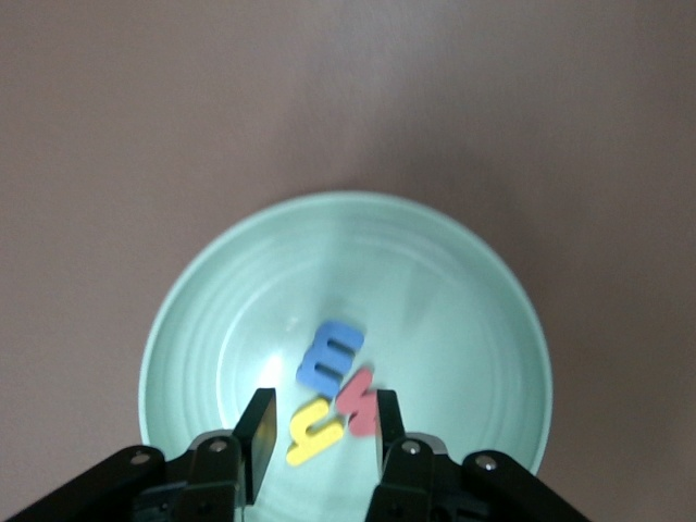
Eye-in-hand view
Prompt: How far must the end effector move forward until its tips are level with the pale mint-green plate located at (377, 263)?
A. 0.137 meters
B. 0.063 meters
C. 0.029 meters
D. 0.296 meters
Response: B.

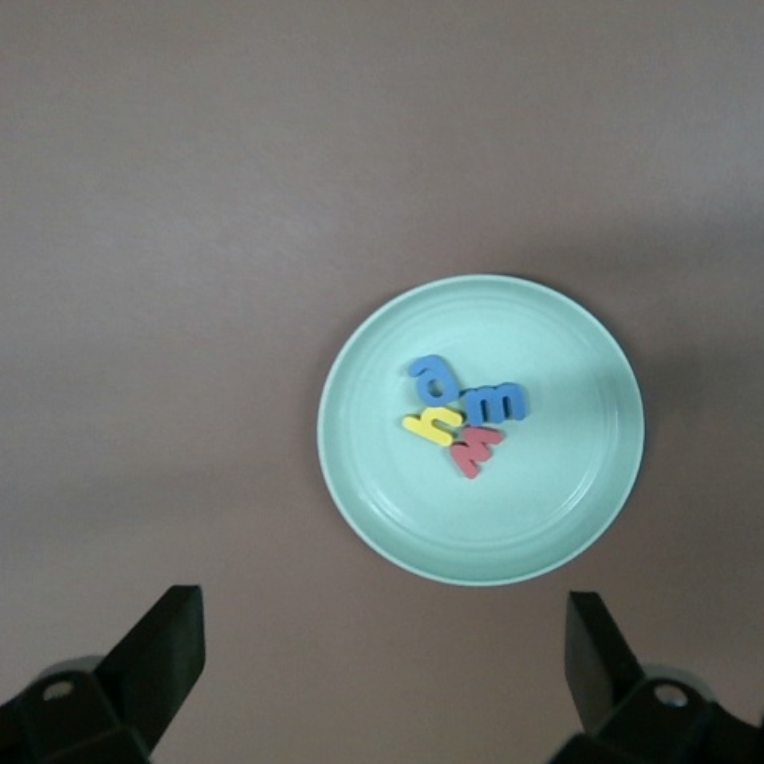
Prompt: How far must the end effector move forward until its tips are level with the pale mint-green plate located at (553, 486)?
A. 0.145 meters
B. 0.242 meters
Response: B.

